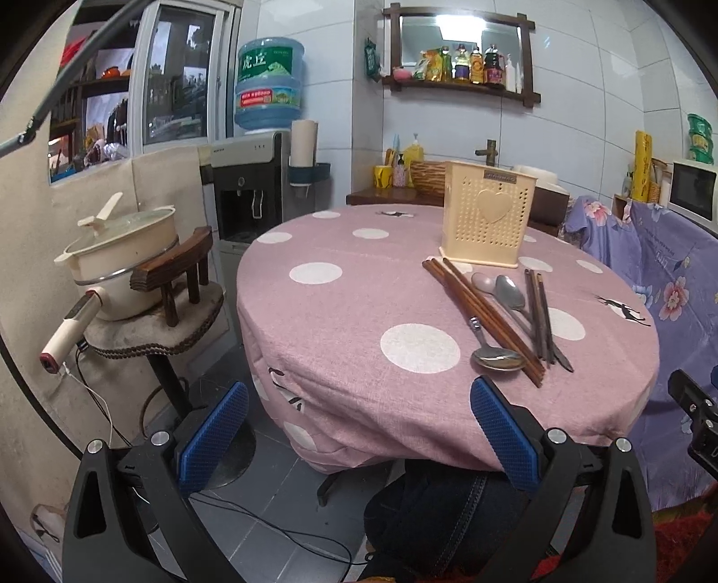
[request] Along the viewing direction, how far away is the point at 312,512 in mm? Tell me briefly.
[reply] Its depth is about 641mm.
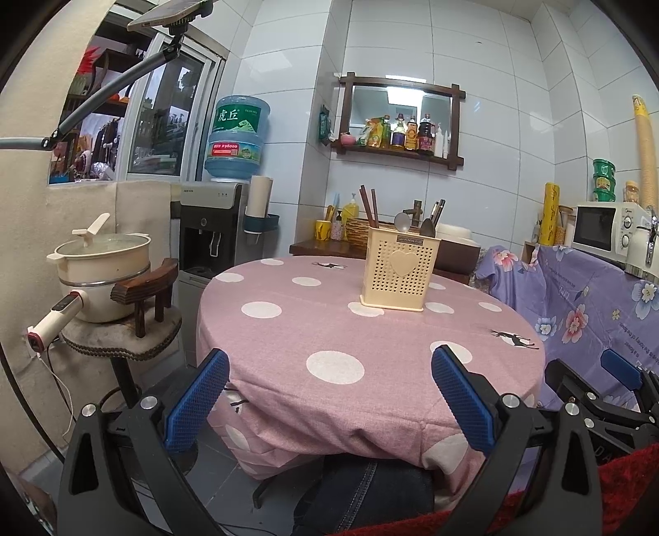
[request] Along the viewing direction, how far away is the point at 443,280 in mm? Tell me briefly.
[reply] Its depth is about 809mm.
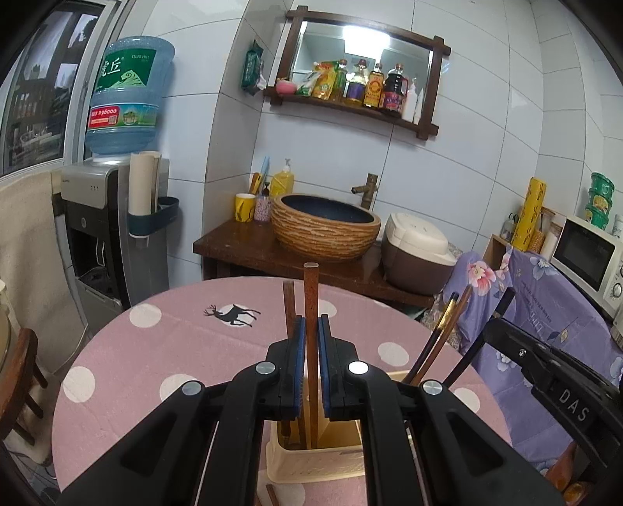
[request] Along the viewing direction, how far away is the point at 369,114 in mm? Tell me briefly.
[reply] Its depth is about 847mm.
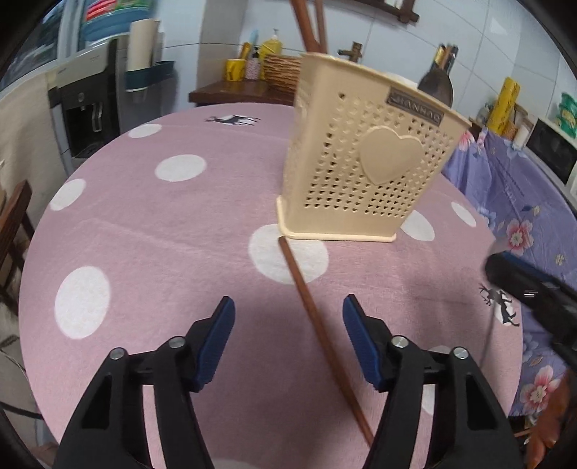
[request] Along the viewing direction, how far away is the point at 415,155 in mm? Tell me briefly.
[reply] Its depth is about 141mm.
